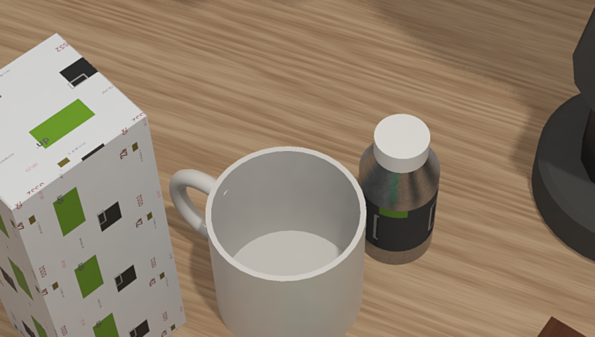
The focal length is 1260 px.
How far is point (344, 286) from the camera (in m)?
0.669
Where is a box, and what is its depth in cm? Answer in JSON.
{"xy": [80, 205], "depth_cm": 57.0}
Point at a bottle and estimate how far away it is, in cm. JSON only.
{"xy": [399, 190], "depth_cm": 68.3}
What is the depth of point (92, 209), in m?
0.579
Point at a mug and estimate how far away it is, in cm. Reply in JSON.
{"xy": [281, 236], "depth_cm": 74.9}
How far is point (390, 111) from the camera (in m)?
0.807
